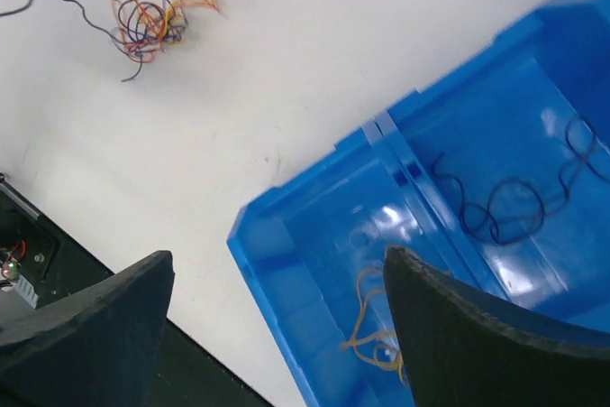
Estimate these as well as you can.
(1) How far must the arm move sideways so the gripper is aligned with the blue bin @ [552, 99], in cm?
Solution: It's 23.4cm right.
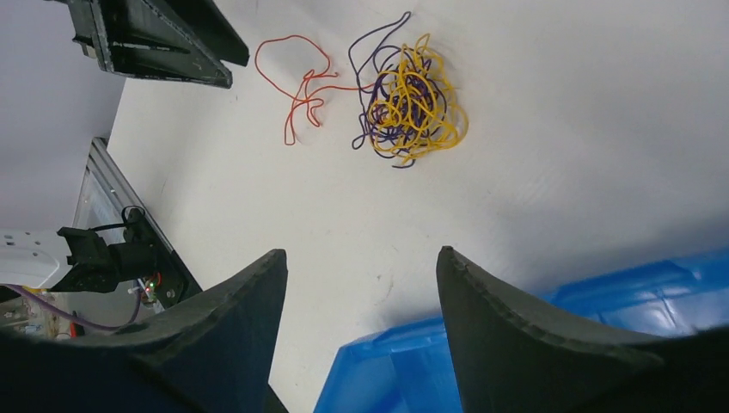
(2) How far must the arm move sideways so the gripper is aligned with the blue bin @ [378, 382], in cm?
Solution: It's 1.4cm right.
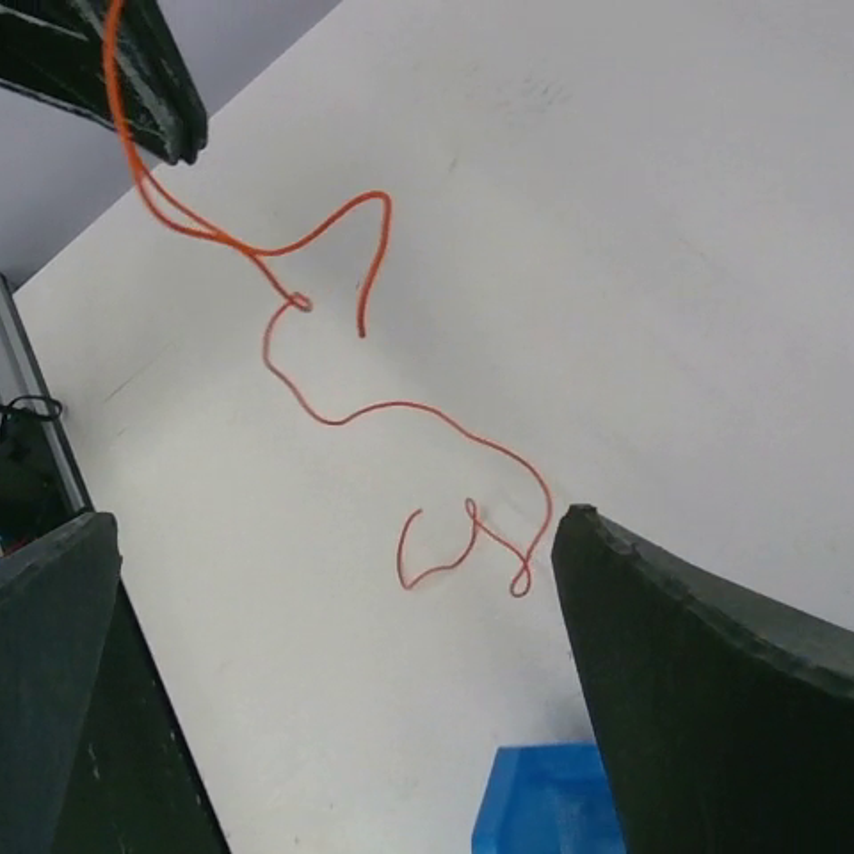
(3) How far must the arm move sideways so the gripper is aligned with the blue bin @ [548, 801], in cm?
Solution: It's 10.2cm right.
